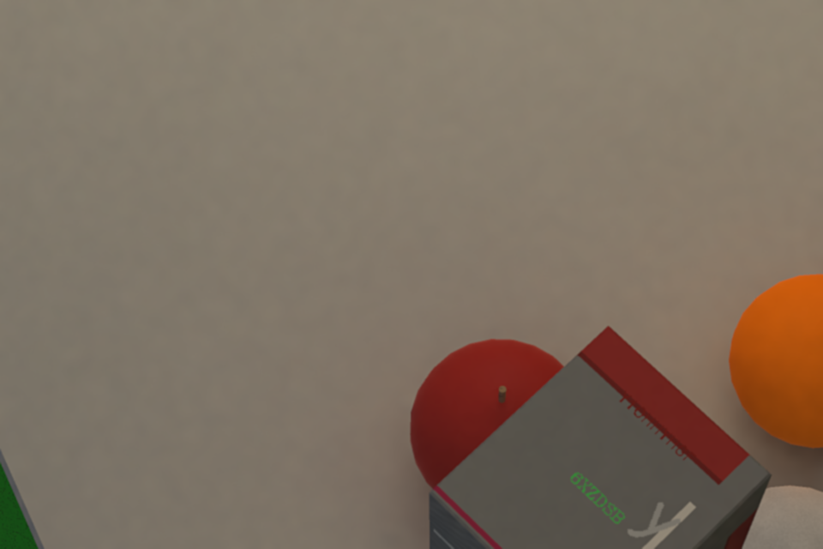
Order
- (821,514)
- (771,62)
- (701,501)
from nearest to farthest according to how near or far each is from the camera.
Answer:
(701,501), (821,514), (771,62)

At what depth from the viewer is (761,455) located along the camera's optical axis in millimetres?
858

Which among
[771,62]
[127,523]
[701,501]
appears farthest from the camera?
[771,62]

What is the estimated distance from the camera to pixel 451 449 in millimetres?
805

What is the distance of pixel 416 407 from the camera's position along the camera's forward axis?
2.697ft

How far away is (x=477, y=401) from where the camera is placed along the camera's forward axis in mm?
804

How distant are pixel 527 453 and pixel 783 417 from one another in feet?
0.711

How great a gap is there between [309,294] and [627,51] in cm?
16.6

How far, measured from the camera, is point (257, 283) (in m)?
0.889

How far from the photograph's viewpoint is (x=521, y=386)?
2.646 ft

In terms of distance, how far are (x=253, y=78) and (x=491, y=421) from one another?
7.98 inches

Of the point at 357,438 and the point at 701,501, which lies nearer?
the point at 701,501

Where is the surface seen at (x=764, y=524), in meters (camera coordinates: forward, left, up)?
(0.782, -0.120, -0.085)

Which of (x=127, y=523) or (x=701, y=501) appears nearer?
(x=701, y=501)

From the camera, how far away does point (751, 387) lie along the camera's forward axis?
0.826m

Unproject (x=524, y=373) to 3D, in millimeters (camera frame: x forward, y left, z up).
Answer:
(809, -40, -35)

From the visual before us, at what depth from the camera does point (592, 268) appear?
890 mm

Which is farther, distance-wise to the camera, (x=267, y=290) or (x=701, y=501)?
(x=267, y=290)

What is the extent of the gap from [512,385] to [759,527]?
9.9cm

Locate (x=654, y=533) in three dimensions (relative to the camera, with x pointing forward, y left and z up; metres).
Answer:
(0.620, -0.066, -0.070)

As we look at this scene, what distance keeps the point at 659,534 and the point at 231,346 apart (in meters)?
0.295

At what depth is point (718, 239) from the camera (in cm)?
89.4
